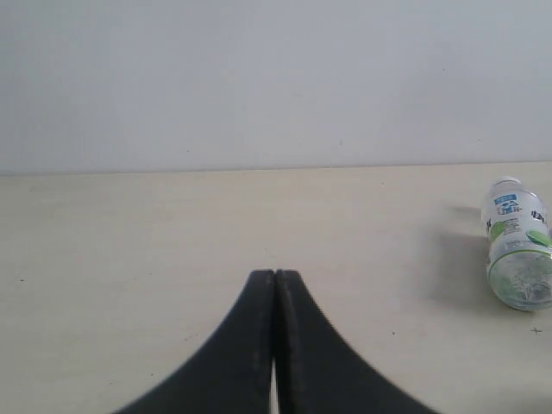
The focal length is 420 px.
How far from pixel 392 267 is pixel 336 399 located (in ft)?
1.461

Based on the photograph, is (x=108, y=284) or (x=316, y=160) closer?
(x=108, y=284)

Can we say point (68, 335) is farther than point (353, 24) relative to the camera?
No

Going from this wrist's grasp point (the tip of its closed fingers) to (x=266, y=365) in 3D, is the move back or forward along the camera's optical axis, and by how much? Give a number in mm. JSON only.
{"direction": "back", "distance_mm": 46}

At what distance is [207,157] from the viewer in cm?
71.4

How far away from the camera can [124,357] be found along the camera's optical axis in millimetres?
364

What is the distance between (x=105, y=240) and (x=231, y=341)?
488mm

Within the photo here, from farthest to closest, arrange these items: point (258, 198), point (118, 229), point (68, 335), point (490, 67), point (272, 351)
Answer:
point (490, 67), point (258, 198), point (118, 229), point (68, 335), point (272, 351)

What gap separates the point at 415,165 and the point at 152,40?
1.603ft

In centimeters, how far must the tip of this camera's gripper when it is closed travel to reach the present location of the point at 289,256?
38.3

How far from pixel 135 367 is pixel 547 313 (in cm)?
39.2

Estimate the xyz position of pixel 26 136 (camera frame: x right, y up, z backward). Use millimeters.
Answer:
(-384, 79, -663)

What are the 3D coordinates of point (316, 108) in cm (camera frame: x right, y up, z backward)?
(6.8, 13.1, -69.6)

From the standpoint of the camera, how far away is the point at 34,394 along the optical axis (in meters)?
0.330

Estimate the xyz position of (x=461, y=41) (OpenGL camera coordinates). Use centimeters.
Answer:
(29.5, 23.0, -67.5)

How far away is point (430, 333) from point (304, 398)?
37.7 cm

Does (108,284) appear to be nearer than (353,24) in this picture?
Yes

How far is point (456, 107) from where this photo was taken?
0.729 metres

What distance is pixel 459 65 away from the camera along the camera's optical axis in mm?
693

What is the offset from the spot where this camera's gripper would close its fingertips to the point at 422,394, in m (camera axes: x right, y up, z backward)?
(0.114, -0.130, -0.217)

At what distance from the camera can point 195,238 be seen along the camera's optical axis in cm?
53.1

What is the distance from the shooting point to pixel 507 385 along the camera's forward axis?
13.60 inches

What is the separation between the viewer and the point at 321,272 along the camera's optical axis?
1.559 feet

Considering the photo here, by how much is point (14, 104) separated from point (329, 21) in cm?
48.3

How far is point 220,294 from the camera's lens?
0.438 metres

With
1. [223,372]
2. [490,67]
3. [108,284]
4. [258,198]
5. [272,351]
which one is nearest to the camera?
[223,372]

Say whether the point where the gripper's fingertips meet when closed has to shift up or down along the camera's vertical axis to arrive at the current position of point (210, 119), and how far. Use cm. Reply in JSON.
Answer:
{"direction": "up", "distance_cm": 14.2}
